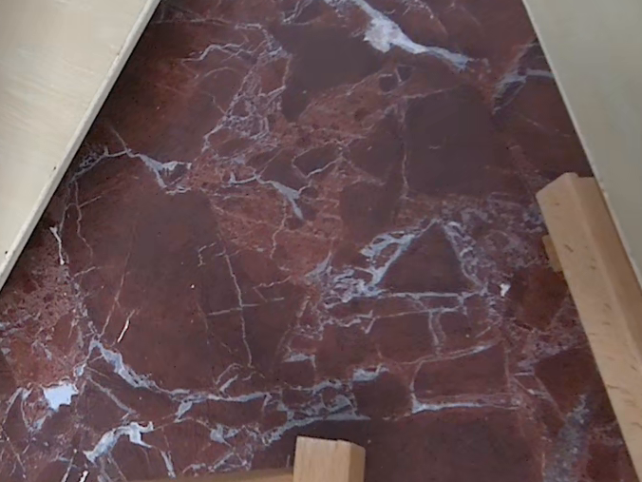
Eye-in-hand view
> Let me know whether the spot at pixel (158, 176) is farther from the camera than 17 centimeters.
Yes
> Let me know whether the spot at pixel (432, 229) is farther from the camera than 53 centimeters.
No
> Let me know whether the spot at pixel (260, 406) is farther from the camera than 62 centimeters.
No
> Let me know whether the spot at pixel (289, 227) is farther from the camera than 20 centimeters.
Yes
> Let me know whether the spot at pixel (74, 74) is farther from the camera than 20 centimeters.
Yes
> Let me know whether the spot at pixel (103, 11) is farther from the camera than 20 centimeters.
Yes
